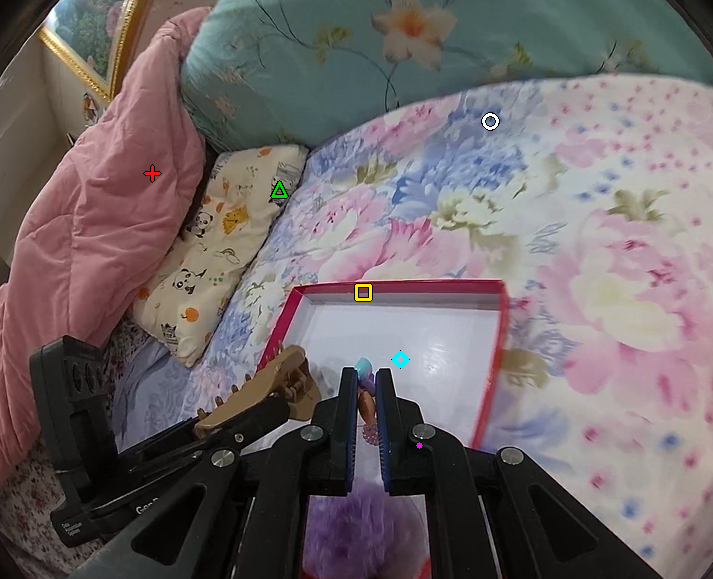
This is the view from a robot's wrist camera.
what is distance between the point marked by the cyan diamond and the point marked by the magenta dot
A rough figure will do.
145 mm
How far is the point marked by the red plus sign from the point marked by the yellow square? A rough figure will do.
488 mm
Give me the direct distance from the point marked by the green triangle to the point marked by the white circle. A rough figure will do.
368 mm
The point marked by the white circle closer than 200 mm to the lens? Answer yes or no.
no
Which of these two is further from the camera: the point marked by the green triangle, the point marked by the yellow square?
the point marked by the green triangle
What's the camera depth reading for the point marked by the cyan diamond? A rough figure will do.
212 mm
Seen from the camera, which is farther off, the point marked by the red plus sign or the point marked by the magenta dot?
the point marked by the red plus sign
